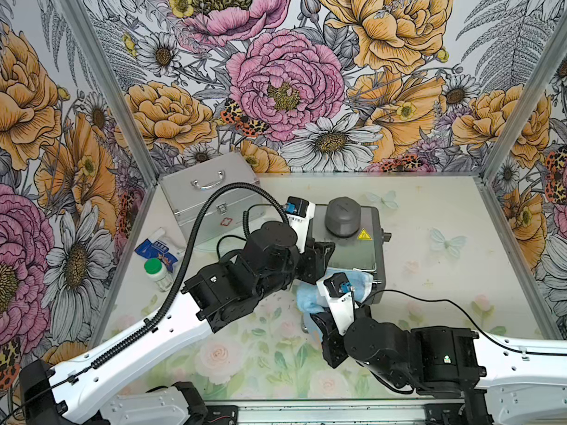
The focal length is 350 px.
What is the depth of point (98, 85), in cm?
96.0
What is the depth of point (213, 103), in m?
1.059
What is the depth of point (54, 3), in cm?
79.0
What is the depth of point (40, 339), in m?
0.745
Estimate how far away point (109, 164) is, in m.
1.016
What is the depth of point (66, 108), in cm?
83.7
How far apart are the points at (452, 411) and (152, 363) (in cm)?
64.7
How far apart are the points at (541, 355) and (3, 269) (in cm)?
89.2
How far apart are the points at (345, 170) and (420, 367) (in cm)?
87.0
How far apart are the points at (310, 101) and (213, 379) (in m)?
0.787
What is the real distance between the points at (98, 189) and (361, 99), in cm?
78.6
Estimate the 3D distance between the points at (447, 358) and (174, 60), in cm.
94.8
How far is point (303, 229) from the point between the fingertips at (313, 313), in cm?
17.1
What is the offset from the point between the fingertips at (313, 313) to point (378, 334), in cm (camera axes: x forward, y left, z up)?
-20.3, -8.0, 3.5
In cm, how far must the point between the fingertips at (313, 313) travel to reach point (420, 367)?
22.8
